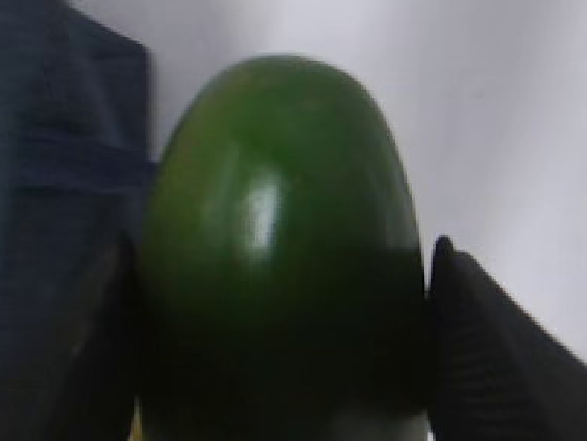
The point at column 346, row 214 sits 10.5 centimeters from the camera.
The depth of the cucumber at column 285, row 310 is 10.5 centimeters.
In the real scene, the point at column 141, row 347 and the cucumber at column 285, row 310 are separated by 2.4 centimeters, point to point.
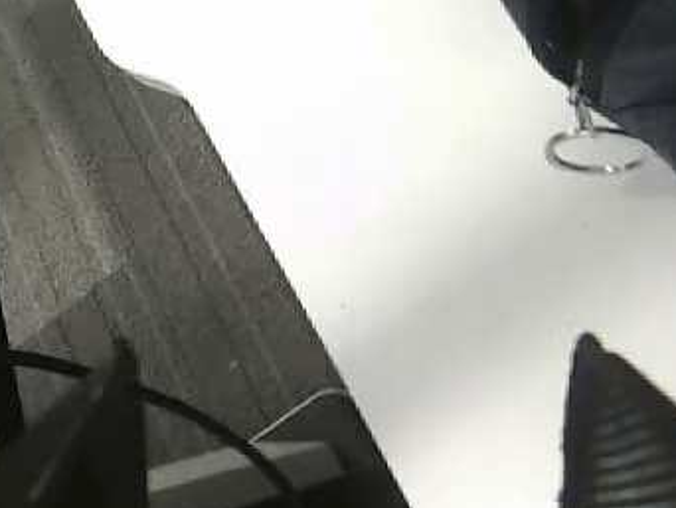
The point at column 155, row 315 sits 138.2 centimeters from the camera.
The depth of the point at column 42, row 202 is 155.3 centimeters.
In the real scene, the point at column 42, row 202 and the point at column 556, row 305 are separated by 134.2 centimeters, point to point.
